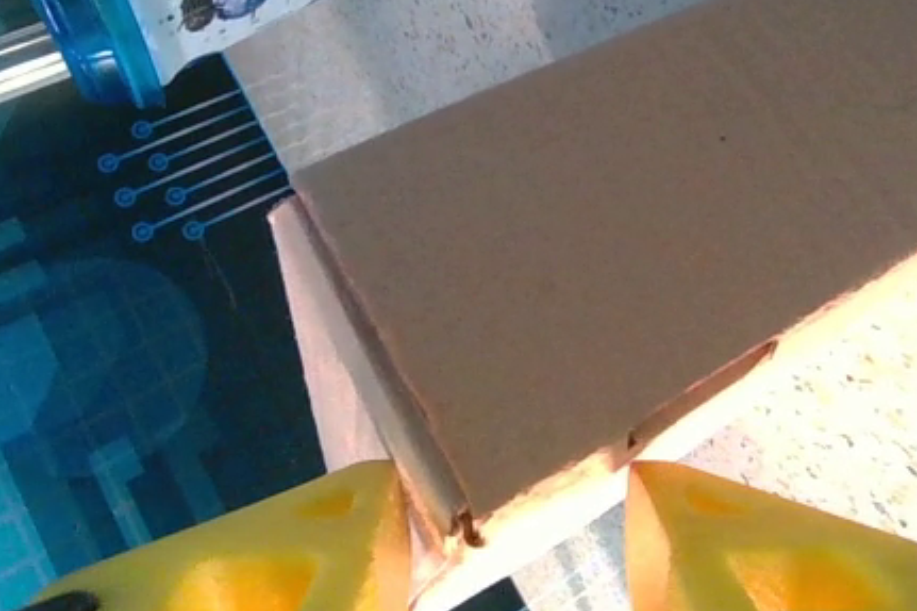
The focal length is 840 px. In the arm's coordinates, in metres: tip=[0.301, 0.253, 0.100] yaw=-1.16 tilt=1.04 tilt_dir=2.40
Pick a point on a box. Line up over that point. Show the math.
Box: at (677, 211)
Spot straight below the gripper: (522, 504)
Gap right in the picture: about -0.009 m (measured parallel to the ground, though from here the point appears right of the landing spot)
Gap up in the picture: about 0.026 m
Picture right, in the arm's axes = (cos(yaw), sin(yaw)) = (cos(-1.16), sin(-1.16)) = (0.399, -0.917)
Picture up, in the arm's axes = (-sin(yaw), cos(yaw)) = (0.917, 0.399)
Move = gap right * picture right + gap up * picture up = -0.009 * (0.399, -0.917) + 0.026 * (0.917, 0.399) = (0.020, 0.019) m
New position = tip + move = (0.301, 0.253) + (0.020, 0.019) = (0.321, 0.272) m
Length of the move = sqrt(0.020^2 + 0.019^2) = 0.028 m
Lined up to begin with (within 0.02 m)? 0.028 >= 0.02, so no
